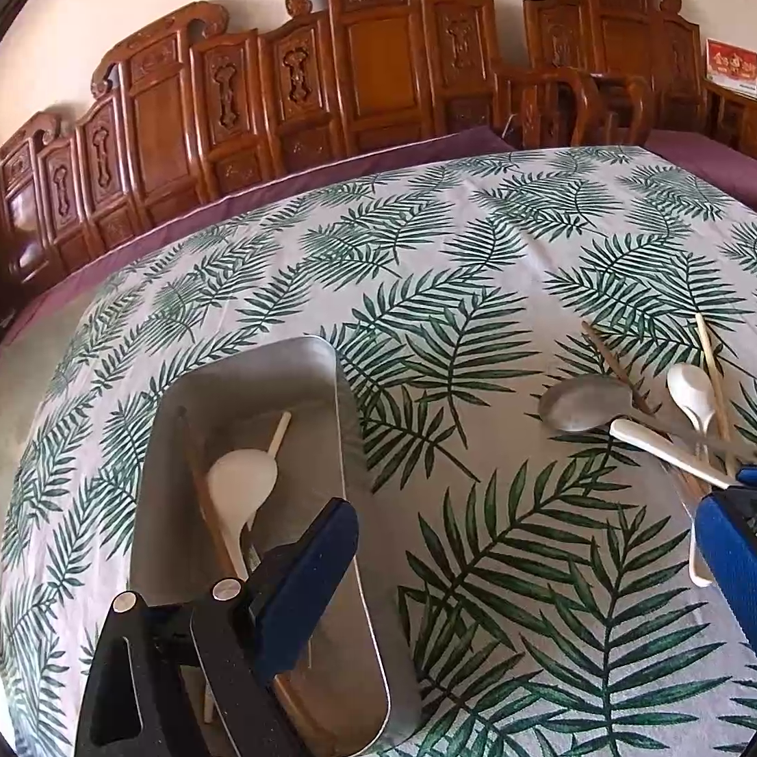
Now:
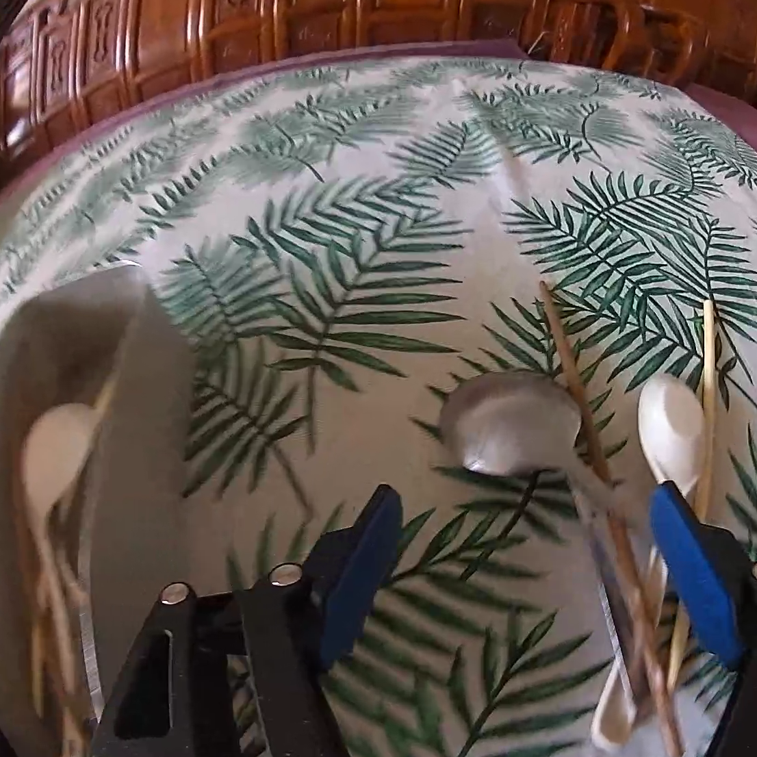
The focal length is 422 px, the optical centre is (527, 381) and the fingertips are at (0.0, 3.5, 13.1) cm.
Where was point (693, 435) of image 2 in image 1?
[707, 391]
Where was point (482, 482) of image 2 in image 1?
[580, 440]
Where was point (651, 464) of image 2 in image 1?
[684, 410]
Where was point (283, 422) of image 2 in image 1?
[439, 432]
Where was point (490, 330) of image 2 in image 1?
[559, 356]
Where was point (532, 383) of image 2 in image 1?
[595, 381]
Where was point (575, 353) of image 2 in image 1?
[617, 360]
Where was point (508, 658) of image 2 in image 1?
[624, 538]
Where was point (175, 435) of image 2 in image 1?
[360, 452]
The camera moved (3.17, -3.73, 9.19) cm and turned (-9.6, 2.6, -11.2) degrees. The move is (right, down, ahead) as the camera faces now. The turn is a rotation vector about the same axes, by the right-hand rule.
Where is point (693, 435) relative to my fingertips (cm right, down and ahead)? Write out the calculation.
In image 1: (707, 391)
Lens distortion: small
Without the rotation = (707, 391) rotated by (9.6, -2.6, 11.2) degrees = (687, 353)
Shift in y = 353 - 435 = -82 px
Pixels from centre = 353 - 381 = -28 px
Depth = (focal length · move down - pixels from centre · move ahead) / shift = (422 · (-3.73) - (-28) · 9.19) / (-82) = (-1574.06 - (-257.32)) / (-82) = -1316.74 / (-82) = 16.1 cm
Right of the camera ≈ 6.7 cm
Down from the camera ≈ 2.2 cm
From the fingertips = (right, down, depth) - fingertips = (6.7, 2.2, 16.1) - (0.0, 3.5, 13.1) = (6.7, -1.3, 3.0) cm
Would the fingertips close on that exact spot? no
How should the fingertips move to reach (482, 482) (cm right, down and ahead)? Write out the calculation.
In image 1: (580, 440)
Lens distortion: small
Without the rotation = (580, 440) rotated by (9.6, -2.6, 11.2) degrees = (555, 376)
Shift in y = 376 - 482 = -106 px
Pixels from centre = 376 - 381 = -5 px
Depth = (focal length · move down - pixels from centre · move ahead) / shift = (422 · (-3.73) - (-5) · 9.19) / (-106) = (-1574.06 - (-45.95)) / (-106) = -1528.11 / (-106) = 14.4 cm
Right of the camera = (x - centre x) · depth / focal length = (482 - 527) · 14.4 / 422 = -1.5 cm
Down from the camera = (y - centre y) · depth / focal length = (482 - 381) · 14.4 / 422 = 3.4 cm
From the fingertips = (right, down, depth) - fingertips = (-1.5, 3.4, 14.4) - (0.0, 3.5, 13.1) = (-1.5, -0.1, 1.3) cm
Would the fingertips close on that exact spot? maybe
